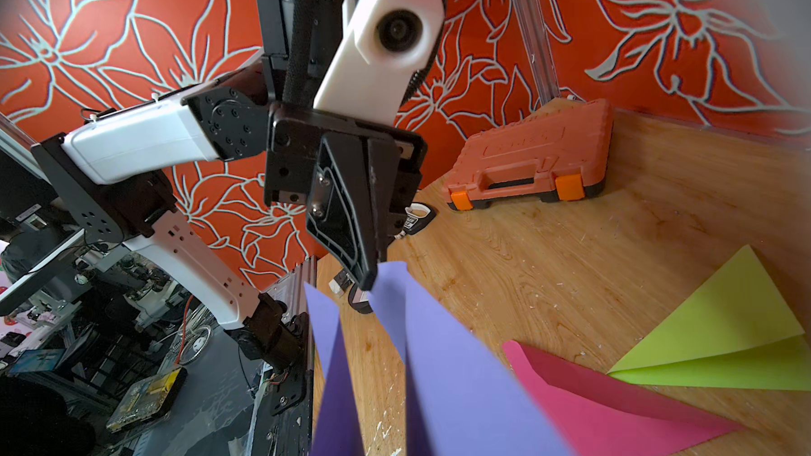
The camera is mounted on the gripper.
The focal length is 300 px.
tool tip to the paper at (623, 427), in tool frame right by 22.1 cm / down by 18.0 cm / forward by 11.7 cm
